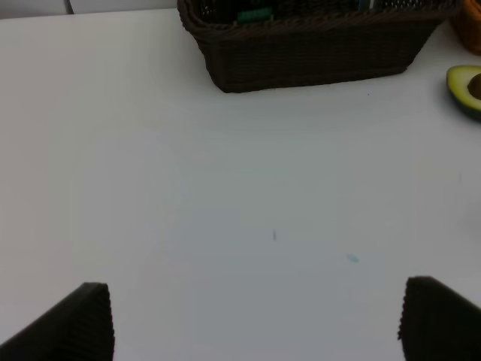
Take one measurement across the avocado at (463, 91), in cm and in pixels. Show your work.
Actual span ≈ 5.1 cm
Edge pixels: (463, 65), (463, 110)
Span in the image = 110 - 65 = 45 px
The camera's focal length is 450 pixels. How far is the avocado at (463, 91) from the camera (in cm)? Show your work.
Distance from the camera = focal length · actual span / span in the image = 450 · 5.1 / 45 = 51.0 cm
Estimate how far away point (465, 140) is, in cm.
49.5
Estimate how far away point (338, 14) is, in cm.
46.1
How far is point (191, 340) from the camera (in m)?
0.363
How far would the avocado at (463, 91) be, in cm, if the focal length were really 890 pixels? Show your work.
Distance from the camera = focal length · actual span / span in the image = 890 · 5.1 / 45 = 100.9 cm
